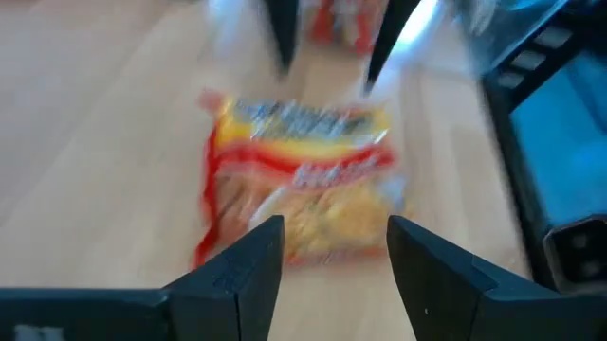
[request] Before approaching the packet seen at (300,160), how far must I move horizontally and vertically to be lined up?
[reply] Left by 1.4 cm, then up by 0.0 cm
